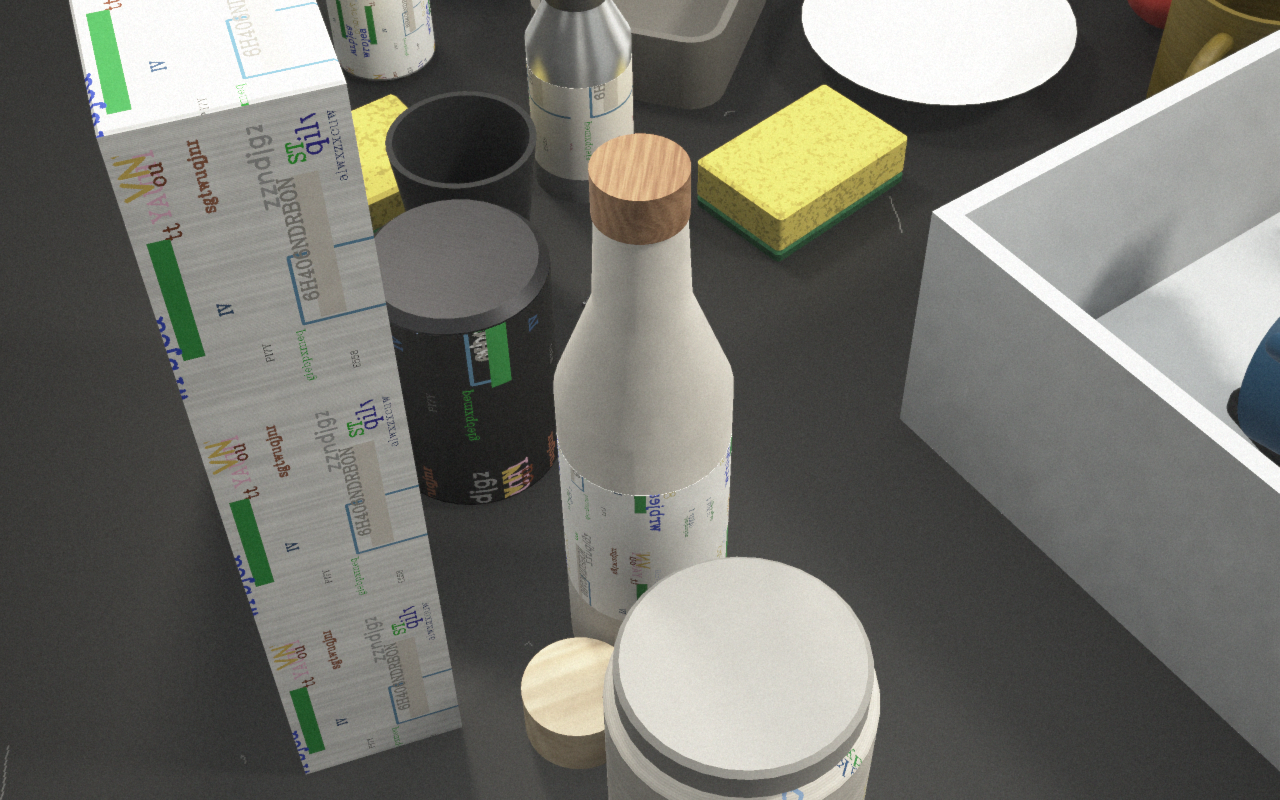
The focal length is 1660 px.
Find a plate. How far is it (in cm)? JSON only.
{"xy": [943, 45], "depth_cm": 89.3}
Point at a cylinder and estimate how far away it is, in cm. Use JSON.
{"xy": [567, 702], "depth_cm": 60.3}
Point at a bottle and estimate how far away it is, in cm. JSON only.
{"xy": [640, 395], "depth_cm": 52.3}
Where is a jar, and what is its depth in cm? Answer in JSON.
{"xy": [740, 689], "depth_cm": 51.2}
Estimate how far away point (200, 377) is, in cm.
45.3
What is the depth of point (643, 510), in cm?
55.6
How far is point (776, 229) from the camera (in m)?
0.774
